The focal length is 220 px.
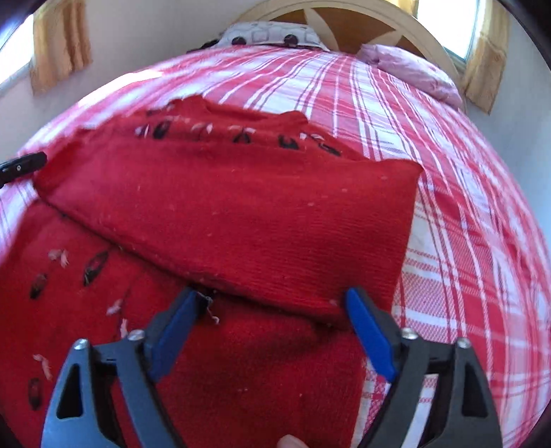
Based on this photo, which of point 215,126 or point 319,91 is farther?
point 319,91

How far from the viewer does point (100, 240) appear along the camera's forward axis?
0.392 ft

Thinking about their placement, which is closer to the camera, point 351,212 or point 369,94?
point 351,212

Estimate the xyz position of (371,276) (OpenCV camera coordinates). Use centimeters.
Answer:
(4.9, 2.7, 10.1)

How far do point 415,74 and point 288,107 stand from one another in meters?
0.973

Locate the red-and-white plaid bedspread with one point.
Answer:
[471,204]

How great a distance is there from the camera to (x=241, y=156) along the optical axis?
0.558ft

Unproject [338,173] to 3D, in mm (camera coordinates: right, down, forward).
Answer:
(48, -38, 157)

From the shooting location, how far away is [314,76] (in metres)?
0.442

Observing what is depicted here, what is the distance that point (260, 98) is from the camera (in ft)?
0.925

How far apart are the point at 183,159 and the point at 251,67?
476 millimetres

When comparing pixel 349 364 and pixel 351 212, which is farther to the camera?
pixel 351 212

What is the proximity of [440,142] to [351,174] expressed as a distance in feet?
1.098

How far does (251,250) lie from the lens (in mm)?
109

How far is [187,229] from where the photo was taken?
0.393ft

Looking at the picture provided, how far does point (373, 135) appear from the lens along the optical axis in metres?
0.256

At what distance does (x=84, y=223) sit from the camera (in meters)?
0.122

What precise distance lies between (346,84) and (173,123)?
0.443 metres
